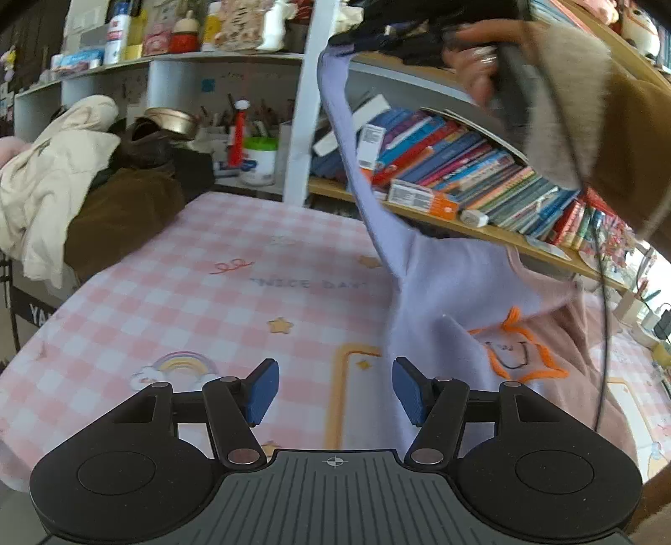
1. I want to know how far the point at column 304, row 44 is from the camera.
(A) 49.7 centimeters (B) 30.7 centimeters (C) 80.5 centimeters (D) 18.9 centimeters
(A)
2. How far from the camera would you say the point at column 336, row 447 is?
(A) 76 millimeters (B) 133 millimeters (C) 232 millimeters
(C)
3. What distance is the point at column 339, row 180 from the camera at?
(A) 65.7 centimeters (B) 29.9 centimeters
(A)
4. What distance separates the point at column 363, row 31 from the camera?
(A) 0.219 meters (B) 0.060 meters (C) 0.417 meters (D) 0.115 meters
(A)
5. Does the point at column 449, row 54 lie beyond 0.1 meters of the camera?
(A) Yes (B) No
(A)
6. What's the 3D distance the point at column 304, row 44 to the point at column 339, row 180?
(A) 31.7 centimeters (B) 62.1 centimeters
(A)
